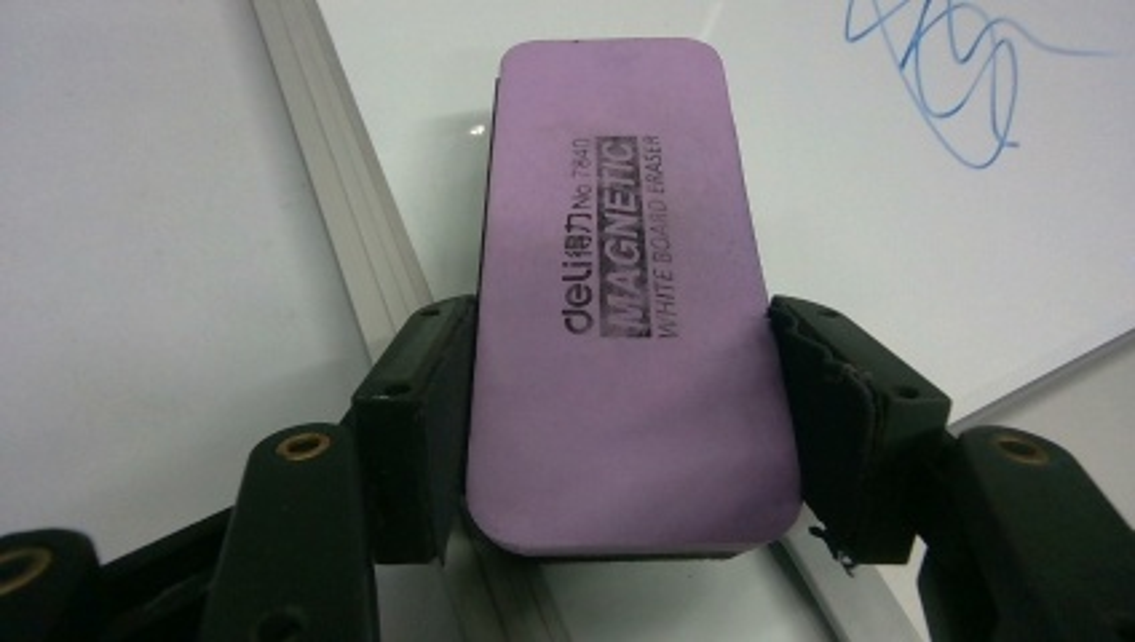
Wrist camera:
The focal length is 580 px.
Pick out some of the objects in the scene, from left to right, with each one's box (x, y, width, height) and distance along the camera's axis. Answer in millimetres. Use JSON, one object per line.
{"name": "whiteboard", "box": [0, 0, 369, 562], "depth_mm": 132}
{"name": "whiteboard", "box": [321, 0, 814, 417], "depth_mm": 187}

